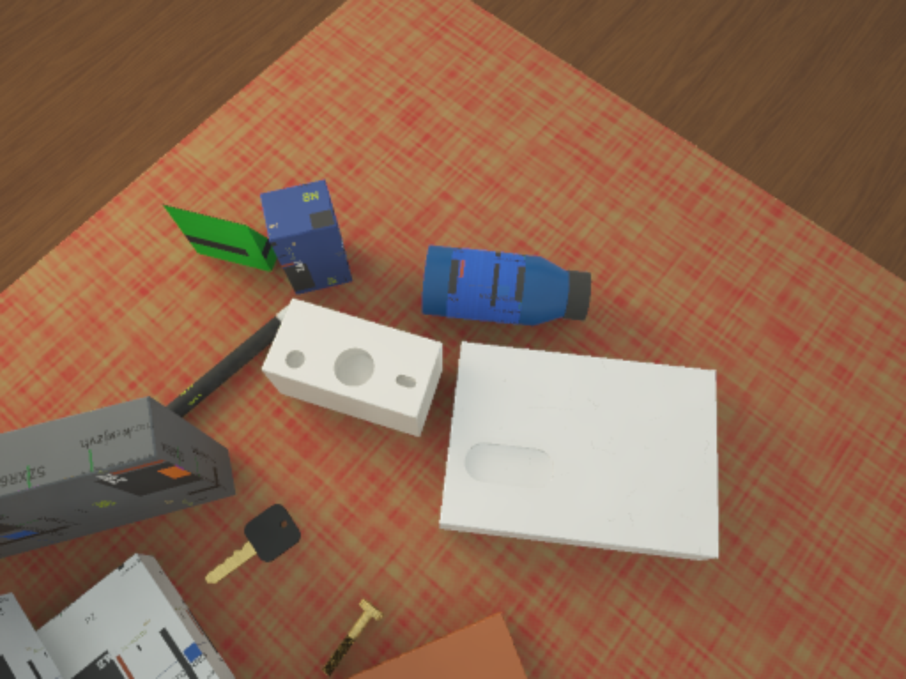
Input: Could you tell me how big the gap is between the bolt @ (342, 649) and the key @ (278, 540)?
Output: about 1.9 inches
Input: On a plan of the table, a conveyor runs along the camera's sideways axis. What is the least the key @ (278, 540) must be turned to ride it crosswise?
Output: about 52°
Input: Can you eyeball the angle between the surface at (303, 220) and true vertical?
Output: about 90°
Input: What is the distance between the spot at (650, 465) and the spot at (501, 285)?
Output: about 5.2 inches
